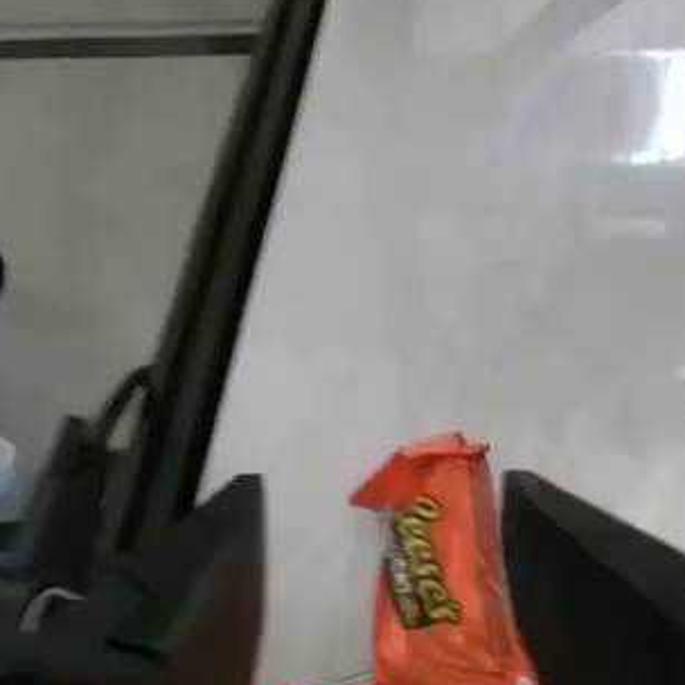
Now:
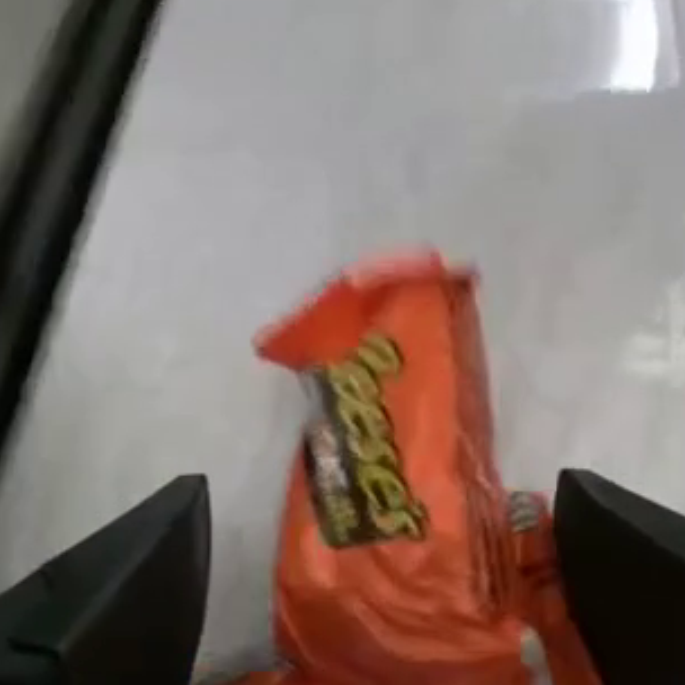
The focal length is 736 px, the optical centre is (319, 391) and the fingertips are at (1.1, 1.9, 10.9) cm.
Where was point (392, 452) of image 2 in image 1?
[438, 569]
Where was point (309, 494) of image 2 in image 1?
[389, 595]
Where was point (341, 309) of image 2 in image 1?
[402, 472]
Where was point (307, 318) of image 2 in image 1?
[380, 478]
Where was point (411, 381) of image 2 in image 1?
[447, 523]
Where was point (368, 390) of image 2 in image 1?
[420, 530]
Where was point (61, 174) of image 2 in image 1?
[203, 366]
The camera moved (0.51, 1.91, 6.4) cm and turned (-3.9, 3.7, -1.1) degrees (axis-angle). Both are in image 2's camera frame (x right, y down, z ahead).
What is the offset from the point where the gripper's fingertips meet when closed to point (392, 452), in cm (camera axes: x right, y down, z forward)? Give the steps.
Match in image 1: (438, 569)
Lens distortion: small
Without the rotation = (438, 569) rotated by (3.9, -3.7, 1.1) degrees = (385, 517)
Shift in y = 517 − 452 = 65 px
Pixels from centre = 517 − 391 = 126 px
Depth = (focal length × move down − pixels from centre × move ahead) ÷ shift = (736 × 1.91 − 126 × 6.4) ÷ 65 = (1405.76 − 806.4) ÷ 65 = 599.36 ÷ 65 = 9.2 cm
Right of the camera = (x − centre x) × depth ÷ focal length = (392 − 319) × 9.2 ÷ 736 = 0.9 cm
Down from the camera = (y − centre y) × depth ÷ focal length = (452 − 391) × 9.2 ÷ 736 = 0.8 cm
Offset = (right, down, depth) − fingertips = (0.9, 0.8, 9.2) − (1.1, 1.9, 10.9) = (-0.2, -1.1, -1.7) cm
Would closing now pinch that exact spot? maybe
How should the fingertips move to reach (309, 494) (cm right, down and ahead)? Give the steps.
Match in image 1: (389, 595)
Lens distortion: small
Without the rotation = (389, 595) rotated by (3.9, -3.7, 1.1) degrees = (337, 542)
Shift in y = 542 − 494 = 48 px
Pixels from centre = 542 − 391 = 151 px
Depth = (focal length × move down − pixels from centre × move ahead) ÷ shift = (736 × 1.91 − 151 × 6.4) ÷ 48 = (1405.76 − 966.4) ÷ 48 = 439.36 ÷ 48 = 9.2 cm
Right of the camera = (x − centre x) × depth ÷ focal length = (309 − 319) × 9.2 ÷ 736 = -0.1 cm
Down from the camera = (y − centre y) × depth ÷ focal length = (494 − 391) × 9.2 ÷ 736 = 1.3 cm
Offset = (right, down, depth) − fingertips = (-0.1, 1.3, 9.2) − (1.1, 1.9, 10.9) = (-1.2, -0.6, -1.7) cm
Would closing now pinch that exact spot? maybe
